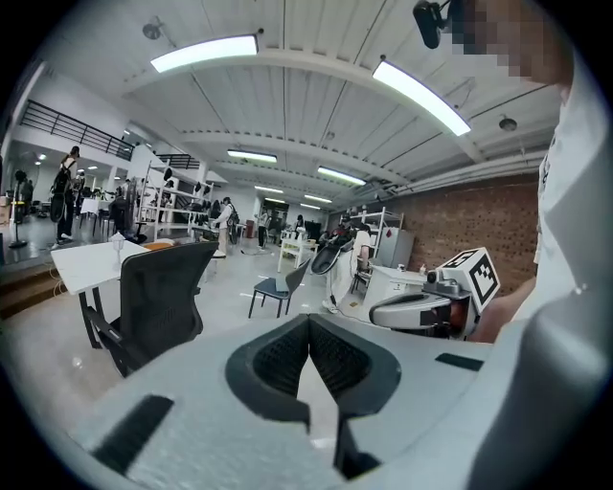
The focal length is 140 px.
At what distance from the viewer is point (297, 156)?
330.3 centimetres

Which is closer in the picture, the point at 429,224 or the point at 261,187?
the point at 429,224

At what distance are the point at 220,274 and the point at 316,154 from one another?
10.232 feet

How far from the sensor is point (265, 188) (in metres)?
4.458

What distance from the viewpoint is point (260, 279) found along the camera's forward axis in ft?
8.607

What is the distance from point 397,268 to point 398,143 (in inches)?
85.95

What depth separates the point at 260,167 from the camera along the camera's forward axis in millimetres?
4187

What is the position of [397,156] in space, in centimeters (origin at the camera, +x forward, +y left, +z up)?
(233.7, -182.0, 174.1)

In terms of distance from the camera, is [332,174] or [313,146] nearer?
[313,146]

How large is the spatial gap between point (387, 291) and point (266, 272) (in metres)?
2.365

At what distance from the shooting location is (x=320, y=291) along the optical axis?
2675 mm

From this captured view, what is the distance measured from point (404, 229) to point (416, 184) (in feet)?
3.716

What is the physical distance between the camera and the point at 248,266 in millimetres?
3171

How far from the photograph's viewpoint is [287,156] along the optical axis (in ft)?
11.105

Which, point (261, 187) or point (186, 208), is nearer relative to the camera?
point (186, 208)

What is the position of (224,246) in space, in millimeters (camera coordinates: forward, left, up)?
(3324, 2012, -69)

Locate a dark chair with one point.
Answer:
[157,297]

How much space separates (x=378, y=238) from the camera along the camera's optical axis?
3249 mm
